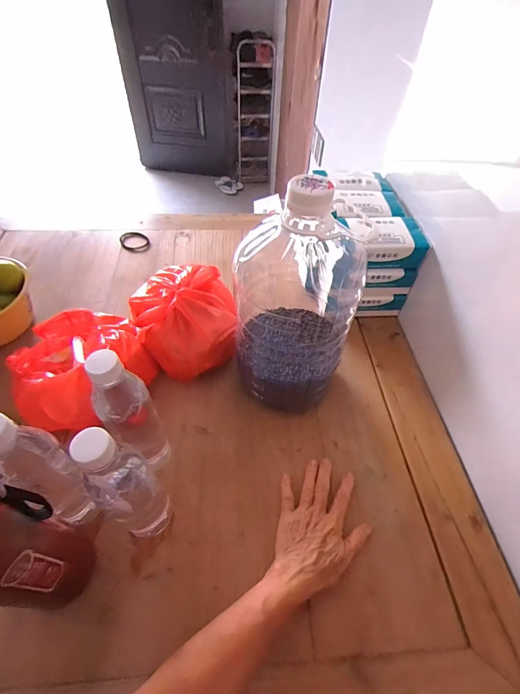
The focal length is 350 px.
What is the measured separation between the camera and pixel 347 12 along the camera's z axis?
116.5 centimetres

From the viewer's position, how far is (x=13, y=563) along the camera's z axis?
0.29 metres

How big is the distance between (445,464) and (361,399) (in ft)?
0.50

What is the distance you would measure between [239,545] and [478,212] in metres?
0.70

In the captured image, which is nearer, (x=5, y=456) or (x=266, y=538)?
(x=5, y=456)

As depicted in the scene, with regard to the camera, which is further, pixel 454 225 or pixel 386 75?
pixel 386 75

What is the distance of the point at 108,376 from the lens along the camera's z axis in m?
0.35

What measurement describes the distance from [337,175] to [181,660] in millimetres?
772

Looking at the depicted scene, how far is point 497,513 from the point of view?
0.46 meters

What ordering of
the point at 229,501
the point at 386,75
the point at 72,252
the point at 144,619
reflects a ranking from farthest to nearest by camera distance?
the point at 386,75, the point at 72,252, the point at 229,501, the point at 144,619

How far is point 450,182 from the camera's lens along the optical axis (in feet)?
2.29

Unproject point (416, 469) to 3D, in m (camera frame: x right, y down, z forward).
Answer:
(0.232, 0.181, 0.514)

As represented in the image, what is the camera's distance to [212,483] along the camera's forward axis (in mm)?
505

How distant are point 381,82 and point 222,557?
6.026ft

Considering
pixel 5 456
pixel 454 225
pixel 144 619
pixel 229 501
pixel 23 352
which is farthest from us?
pixel 454 225

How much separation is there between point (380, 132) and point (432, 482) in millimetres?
1717

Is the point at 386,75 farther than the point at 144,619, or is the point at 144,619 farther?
the point at 386,75

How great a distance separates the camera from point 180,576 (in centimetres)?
42.3

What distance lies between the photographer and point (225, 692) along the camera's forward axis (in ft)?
0.99

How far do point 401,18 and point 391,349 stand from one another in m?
1.52

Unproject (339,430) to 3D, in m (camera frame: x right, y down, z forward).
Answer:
(0.126, 0.132, 0.551)

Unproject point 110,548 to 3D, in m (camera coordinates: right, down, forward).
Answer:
(-0.191, 0.258, 0.443)

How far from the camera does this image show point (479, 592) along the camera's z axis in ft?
1.38
